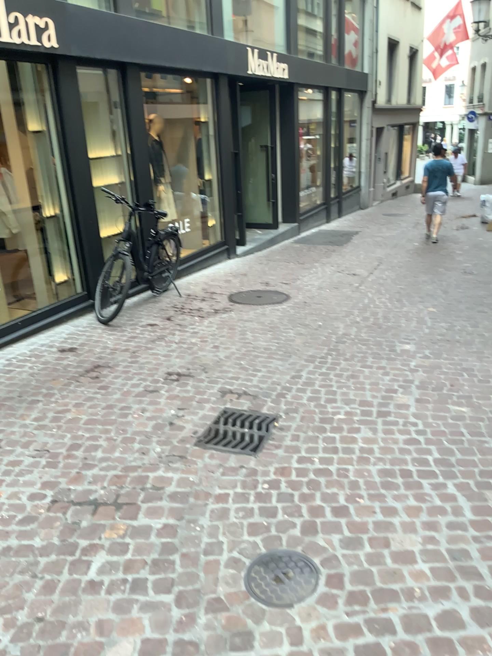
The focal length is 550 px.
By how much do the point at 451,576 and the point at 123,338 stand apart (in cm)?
346

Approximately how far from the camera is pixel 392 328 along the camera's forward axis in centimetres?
487

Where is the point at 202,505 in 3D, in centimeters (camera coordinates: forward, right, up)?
(255, -20, -86)

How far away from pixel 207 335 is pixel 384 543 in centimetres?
287

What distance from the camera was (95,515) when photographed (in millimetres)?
2500

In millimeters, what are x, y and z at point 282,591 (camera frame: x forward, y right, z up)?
(2016, 136, -1001)

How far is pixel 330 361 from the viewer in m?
4.20

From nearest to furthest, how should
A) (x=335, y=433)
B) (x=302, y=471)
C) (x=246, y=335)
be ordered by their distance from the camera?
(x=302, y=471) < (x=335, y=433) < (x=246, y=335)

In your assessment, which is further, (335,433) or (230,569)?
(335,433)

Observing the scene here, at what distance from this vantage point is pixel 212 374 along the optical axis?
4.05 m

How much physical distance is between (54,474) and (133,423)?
63cm

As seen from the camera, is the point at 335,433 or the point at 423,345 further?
the point at 423,345

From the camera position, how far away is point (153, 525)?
2.42 m

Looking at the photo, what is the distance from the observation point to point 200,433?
10.6 feet

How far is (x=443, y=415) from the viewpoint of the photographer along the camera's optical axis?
3268 millimetres

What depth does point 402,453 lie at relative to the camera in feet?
9.45

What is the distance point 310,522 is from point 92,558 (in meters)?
0.93

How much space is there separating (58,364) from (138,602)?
8.63ft

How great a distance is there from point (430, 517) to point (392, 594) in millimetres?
506

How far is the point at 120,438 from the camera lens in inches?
125

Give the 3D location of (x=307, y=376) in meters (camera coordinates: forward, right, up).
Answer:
(3.96, 0.45, -0.41)

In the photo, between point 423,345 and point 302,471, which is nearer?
point 302,471

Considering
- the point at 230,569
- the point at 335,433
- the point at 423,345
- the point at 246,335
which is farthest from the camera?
the point at 246,335
